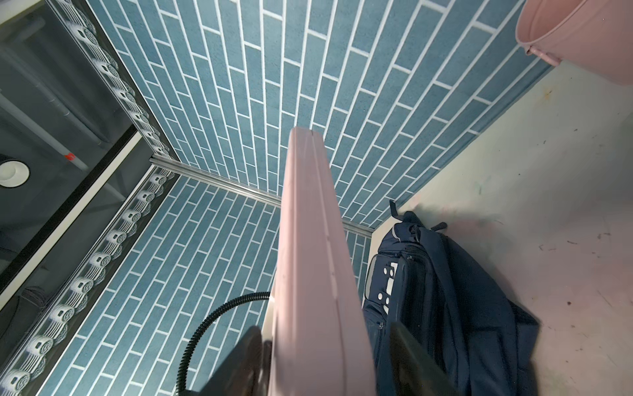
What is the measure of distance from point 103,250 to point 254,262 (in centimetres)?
48.7

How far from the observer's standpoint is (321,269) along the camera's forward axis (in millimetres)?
92

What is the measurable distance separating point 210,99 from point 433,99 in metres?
0.544

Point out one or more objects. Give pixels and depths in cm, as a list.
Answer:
- bag (445,291): 31.5 cm

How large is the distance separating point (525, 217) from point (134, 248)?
104.3 centimetres

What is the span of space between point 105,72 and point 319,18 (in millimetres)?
619

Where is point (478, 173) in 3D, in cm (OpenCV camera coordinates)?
(29.5, -6.0, 41.9)

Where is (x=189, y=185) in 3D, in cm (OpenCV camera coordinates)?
(-52.9, -8.0, 89.0)

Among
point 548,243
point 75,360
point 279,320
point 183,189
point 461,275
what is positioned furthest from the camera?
point 183,189

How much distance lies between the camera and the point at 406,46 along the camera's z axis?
38.4 cm

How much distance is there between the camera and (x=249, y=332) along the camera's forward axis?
0.282 ft

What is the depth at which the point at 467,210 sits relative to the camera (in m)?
0.419

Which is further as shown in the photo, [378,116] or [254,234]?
[254,234]

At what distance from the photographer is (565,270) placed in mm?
240

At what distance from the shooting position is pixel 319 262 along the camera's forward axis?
0.094 metres

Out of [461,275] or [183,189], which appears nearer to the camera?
[461,275]

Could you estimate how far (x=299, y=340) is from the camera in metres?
0.071

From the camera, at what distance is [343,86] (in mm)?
472
